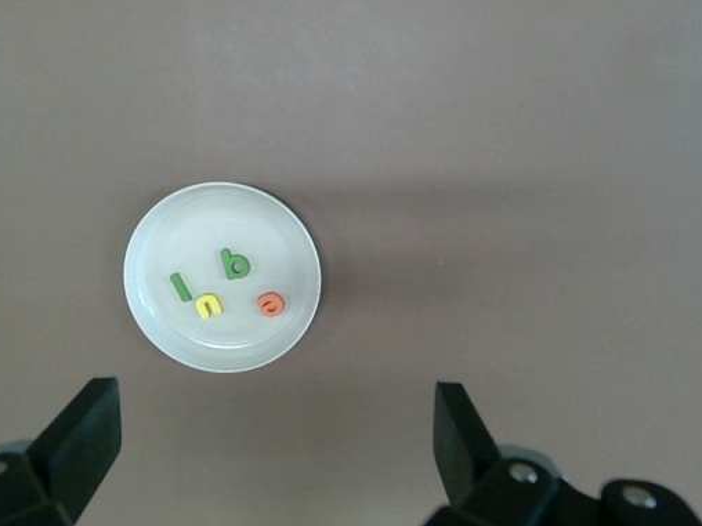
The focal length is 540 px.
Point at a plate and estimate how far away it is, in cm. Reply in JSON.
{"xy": [223, 261], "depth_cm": 54.9}
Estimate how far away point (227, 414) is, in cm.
58.4
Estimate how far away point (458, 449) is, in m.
0.122
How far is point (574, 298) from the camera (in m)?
0.551
